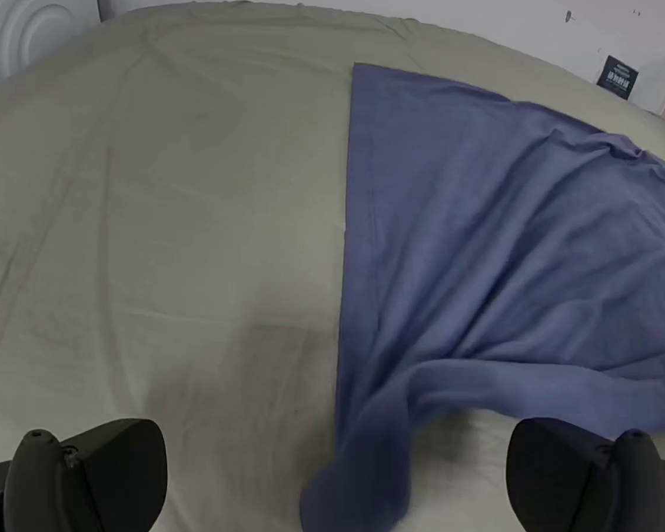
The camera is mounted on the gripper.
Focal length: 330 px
**Question:** Which is closer: the point at [176, 363], the point at [244, 136]?
**Answer:** The point at [176, 363]

**Question:** Report the depth difference of the point at [342, 401] with respect to the point at [262, 531]. No need to be exact.
**Answer:** 0.04 m

**Question:** Judging from the image, how far is the point at [306, 27] from the point at [342, 401]? No need to be exact.
**Answer:** 0.68 m

**Question:** Find the real distance, not the image one, between the point at [280, 6] and the point at [244, 136]. No need to be exact.
**Answer:** 0.73 m

**Question:** How far from the camera would you say the point at [508, 233] is? No need to be exact.
**Answer:** 0.23 m

